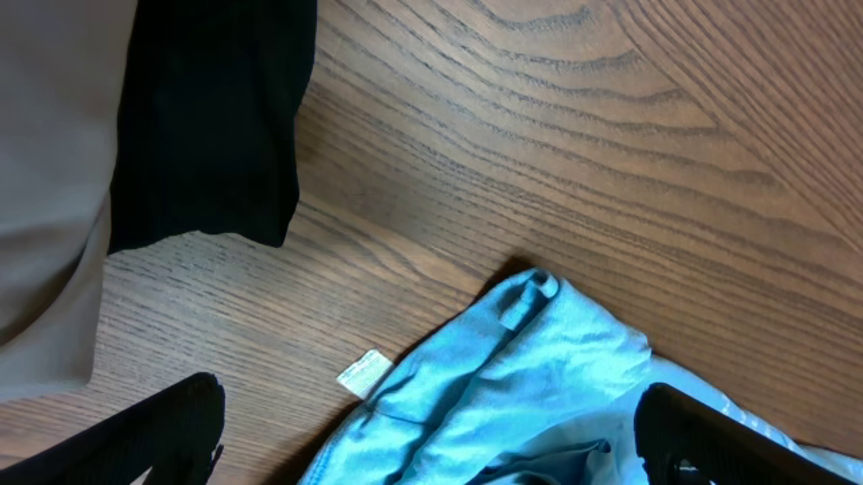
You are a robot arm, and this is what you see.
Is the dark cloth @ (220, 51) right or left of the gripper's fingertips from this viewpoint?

left

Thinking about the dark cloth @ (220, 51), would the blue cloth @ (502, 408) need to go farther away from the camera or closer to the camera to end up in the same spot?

closer

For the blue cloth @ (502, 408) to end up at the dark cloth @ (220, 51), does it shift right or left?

left

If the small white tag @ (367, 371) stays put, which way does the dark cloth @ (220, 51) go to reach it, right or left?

right

